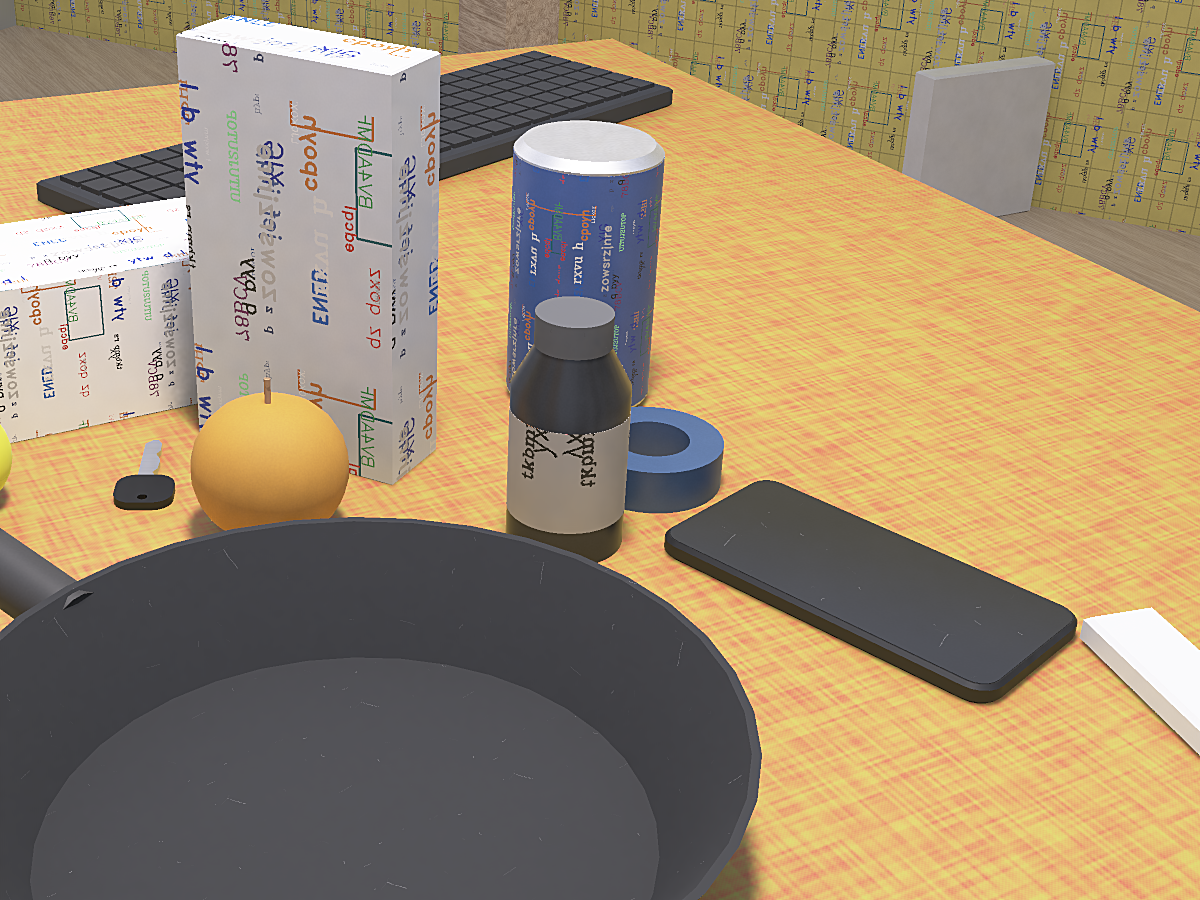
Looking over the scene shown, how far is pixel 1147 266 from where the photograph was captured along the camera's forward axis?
319.3 centimetres

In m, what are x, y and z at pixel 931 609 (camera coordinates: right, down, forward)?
(0.123, 0.059, 0.650)

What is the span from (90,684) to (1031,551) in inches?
14.59

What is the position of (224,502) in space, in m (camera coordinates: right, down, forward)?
(-0.141, 0.020, 0.654)

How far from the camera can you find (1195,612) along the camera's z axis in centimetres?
67.3

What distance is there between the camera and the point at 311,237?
0.693 m

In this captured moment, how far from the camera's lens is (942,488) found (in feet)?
2.467

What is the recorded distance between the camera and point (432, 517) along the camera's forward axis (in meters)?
0.707

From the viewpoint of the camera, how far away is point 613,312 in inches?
25.78

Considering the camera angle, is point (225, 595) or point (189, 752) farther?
point (225, 595)

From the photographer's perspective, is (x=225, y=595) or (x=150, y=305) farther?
(x=150, y=305)

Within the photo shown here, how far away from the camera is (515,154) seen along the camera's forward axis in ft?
2.472

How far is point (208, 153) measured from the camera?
697 millimetres

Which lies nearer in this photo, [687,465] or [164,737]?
[164,737]

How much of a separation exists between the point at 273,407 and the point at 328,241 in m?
0.074

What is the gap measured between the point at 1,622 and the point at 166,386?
0.571 ft

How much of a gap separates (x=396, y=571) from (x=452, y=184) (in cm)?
49.8

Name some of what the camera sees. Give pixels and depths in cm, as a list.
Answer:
- bottle [569, 432]: 65.1 cm
- can [586, 232]: 74.4 cm
